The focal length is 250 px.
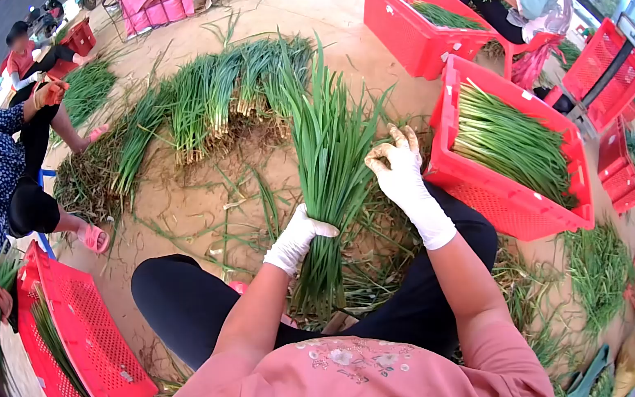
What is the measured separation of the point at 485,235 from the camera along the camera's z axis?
411 millimetres

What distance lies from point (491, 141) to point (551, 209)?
10.41 inches

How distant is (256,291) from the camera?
14.99 inches

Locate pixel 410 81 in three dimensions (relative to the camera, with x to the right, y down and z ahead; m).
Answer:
(0.417, -0.520, 0.991)

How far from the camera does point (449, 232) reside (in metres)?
0.33

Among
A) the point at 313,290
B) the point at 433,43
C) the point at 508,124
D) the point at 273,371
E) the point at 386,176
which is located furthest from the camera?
the point at 433,43

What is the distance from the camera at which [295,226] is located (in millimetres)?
441

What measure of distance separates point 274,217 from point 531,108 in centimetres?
96.6

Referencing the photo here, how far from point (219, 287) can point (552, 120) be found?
48.04 inches

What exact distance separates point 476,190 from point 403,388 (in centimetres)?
56.0

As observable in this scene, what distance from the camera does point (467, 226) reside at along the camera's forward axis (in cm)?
41.4

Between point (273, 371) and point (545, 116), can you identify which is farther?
point (545, 116)

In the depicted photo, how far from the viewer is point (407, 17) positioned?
776 millimetres

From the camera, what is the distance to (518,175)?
21.28 inches

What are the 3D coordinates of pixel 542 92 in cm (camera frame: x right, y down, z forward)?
(133.3, -59.8, 93.8)

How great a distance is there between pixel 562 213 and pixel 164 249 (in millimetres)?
1230

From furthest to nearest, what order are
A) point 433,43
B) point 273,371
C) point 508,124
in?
point 433,43, point 508,124, point 273,371

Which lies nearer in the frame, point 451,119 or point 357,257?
point 451,119

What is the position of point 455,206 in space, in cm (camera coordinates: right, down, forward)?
(28.2, 2.1, 46.0)

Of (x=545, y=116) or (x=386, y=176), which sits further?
(x=545, y=116)

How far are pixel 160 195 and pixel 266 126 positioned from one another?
467 mm

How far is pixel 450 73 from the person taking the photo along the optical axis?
1.918 feet

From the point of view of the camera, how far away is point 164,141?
2.700ft
